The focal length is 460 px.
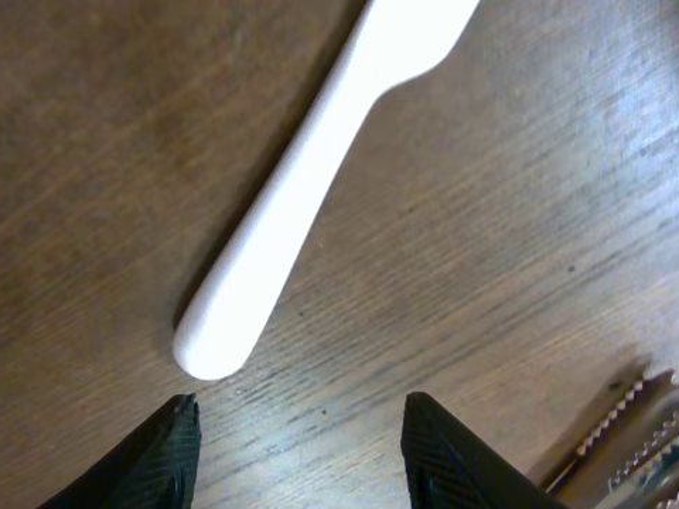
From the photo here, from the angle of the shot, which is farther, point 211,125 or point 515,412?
point 515,412

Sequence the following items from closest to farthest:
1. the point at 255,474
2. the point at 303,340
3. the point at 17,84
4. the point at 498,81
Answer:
1. the point at 17,84
2. the point at 498,81
3. the point at 303,340
4. the point at 255,474

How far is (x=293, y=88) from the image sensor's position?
11.0cm

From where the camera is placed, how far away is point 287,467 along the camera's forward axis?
0.166 metres

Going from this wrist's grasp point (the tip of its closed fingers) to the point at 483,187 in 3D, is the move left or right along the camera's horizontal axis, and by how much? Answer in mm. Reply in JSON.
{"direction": "right", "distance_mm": 48}

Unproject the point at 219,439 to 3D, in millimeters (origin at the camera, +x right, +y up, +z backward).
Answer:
(-41, -64, -155)

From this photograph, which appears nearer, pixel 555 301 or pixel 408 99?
pixel 408 99

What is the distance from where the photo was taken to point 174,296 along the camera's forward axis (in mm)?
128

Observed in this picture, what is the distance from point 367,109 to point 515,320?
0.086 metres

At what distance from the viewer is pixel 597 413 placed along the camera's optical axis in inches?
7.20

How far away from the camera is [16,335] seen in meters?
0.124

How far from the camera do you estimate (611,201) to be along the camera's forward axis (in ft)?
0.463

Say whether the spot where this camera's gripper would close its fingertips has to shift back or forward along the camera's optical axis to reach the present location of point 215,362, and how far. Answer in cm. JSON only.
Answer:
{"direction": "forward", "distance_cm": 3.6}

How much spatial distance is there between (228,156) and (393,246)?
5.3 centimetres

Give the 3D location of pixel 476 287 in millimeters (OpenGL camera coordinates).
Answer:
(42, -10, -146)

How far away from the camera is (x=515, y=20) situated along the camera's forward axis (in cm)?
11.3

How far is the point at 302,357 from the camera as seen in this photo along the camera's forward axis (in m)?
0.145

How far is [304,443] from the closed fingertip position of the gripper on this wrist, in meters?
0.076

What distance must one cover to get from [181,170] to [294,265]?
1.59 inches

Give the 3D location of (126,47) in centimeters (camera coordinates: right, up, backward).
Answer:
(-4.8, 4.7, -9.9)

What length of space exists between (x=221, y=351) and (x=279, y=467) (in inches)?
2.47

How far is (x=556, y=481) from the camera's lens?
0.639 feet

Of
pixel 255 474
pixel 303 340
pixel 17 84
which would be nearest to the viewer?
pixel 17 84

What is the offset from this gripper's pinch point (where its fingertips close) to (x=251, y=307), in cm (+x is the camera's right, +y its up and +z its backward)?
(-1.6, 1.9, -3.2)

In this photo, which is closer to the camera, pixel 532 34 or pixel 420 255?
pixel 532 34

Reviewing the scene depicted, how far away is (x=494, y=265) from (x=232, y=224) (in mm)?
79

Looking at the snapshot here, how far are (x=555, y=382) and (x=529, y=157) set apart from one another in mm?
87
